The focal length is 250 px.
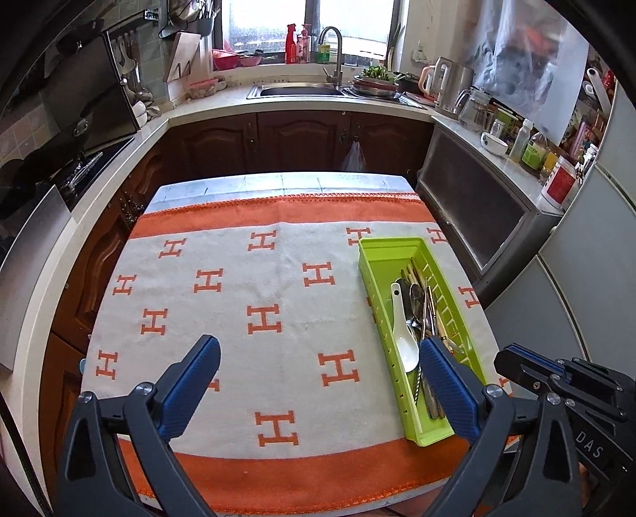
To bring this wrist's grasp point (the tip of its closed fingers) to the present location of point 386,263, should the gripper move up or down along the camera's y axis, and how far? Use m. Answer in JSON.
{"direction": "up", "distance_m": 0.047}

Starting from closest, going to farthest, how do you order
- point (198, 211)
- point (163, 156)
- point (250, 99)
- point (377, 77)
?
point (198, 211) → point (163, 156) → point (250, 99) → point (377, 77)

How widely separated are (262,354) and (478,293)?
798 millimetres

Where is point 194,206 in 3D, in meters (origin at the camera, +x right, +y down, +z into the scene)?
(-0.264, -0.136, 0.469)

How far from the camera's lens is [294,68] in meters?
1.010

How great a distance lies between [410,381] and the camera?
0.278 meters

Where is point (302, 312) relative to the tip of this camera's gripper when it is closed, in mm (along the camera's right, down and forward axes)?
(-19, 24, 209)

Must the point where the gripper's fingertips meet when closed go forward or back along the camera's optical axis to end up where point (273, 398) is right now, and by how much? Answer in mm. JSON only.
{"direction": "forward", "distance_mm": 131}

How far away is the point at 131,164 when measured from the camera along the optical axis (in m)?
0.481

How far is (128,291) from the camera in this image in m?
0.332

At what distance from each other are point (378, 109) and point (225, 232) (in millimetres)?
791

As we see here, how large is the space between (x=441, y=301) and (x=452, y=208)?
67.3cm

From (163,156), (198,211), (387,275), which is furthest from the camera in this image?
(163,156)

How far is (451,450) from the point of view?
0.701 feet

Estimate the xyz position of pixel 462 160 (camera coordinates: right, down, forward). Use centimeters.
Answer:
(54.2, -40.5, 72.5)

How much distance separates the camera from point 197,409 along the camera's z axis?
9.42 inches

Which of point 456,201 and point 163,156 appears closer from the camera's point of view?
point 163,156

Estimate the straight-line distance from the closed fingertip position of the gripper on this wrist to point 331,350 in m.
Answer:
0.189

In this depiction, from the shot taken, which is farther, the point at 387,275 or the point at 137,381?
the point at 387,275

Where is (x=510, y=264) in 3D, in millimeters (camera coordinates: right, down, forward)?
(618, -19, 603)

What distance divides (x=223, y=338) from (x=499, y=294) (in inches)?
31.86

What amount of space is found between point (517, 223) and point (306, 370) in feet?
2.294

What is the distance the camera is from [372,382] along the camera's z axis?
0.916ft

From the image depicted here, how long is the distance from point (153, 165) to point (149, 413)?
86.7cm

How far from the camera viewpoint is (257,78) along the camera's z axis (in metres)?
1.017

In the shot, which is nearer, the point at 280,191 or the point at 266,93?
the point at 280,191

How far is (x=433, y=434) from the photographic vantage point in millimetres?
228
